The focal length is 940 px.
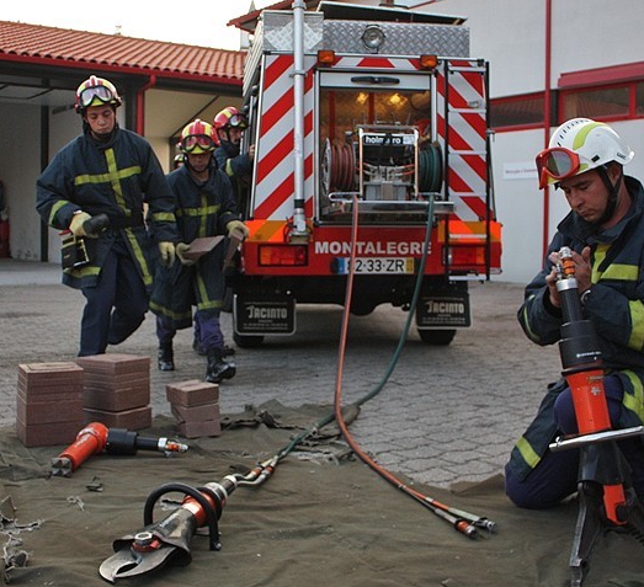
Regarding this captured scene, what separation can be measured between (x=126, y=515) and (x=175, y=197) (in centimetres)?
366

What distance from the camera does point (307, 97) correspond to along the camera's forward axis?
7.98 metres

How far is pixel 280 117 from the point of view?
315 inches

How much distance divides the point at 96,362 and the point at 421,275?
298 centimetres

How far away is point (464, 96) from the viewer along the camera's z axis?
8.26 meters

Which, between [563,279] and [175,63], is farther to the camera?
[175,63]

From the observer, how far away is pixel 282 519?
3640 millimetres

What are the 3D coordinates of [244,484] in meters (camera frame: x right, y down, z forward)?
(-0.33, 0.81, 4.04)

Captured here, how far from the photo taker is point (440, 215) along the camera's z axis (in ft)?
25.9

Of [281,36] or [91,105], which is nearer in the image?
[91,105]

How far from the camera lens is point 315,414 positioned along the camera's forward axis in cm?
572

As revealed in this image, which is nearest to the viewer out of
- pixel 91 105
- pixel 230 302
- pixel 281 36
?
pixel 91 105

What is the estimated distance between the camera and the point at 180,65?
20.3 meters

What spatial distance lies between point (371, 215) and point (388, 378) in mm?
1467

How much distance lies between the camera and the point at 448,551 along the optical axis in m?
3.30

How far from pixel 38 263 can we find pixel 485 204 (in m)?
17.2

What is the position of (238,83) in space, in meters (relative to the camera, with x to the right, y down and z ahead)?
(-1.80, -4.53, 20.17)

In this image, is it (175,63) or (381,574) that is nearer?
(381,574)

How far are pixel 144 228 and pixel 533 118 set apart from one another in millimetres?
11958

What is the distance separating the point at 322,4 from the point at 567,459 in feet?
18.3

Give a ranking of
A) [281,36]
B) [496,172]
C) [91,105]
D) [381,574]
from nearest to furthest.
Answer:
[381,574] < [91,105] < [281,36] < [496,172]

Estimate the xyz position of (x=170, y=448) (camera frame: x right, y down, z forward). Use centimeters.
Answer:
(-74, 75, 461)

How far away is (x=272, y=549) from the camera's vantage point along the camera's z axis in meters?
3.35
